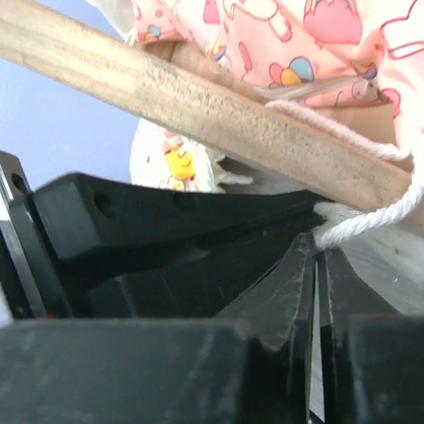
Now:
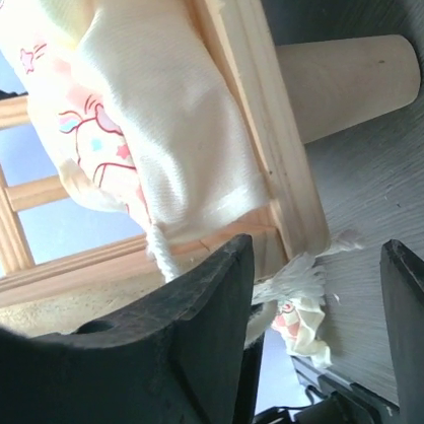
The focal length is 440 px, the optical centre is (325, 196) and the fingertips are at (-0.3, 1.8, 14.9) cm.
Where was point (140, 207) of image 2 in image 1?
out of view
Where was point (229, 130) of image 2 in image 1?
out of view
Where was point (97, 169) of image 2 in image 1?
[414, 44]
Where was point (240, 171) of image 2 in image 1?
out of view
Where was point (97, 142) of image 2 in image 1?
out of view
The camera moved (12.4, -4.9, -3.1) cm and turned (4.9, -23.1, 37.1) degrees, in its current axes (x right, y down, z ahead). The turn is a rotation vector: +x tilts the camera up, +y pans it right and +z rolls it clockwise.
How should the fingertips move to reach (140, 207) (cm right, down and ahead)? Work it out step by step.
In image 1: out of view, so can't triangulate
Estimated depth ≈ 15.3 cm
Right of the camera = (x - centre x) × depth / focal length = (140 - 325) × 15.3 / 440 = -6.4 cm
Down from the camera = (y - centre y) × depth / focal length = (207 - 196) × 15.3 / 440 = 0.4 cm
From the fingertips = (right, down, depth) - fingertips = (-6.4, 0.4, 15.3) - (-0.3, 1.8, 14.9) = (-6.1, -1.4, 0.4) cm
Between the fingers? no
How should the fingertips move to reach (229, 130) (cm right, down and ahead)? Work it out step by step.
In image 1: out of view, so can't triangulate
Estimated depth ≈ 15.0 cm
Right of the camera = (x - centre x) × depth / focal length = (229 - 325) × 15.0 / 440 = -3.3 cm
Down from the camera = (y - centre y) × depth / focal length = (130 - 196) × 15.0 / 440 = -2.2 cm
From the fingertips = (right, down, depth) - fingertips = (-3.3, -2.2, 15.0) - (-0.3, 1.8, 14.9) = (-3.0, -4.0, 0.1) cm
Between the fingers? no
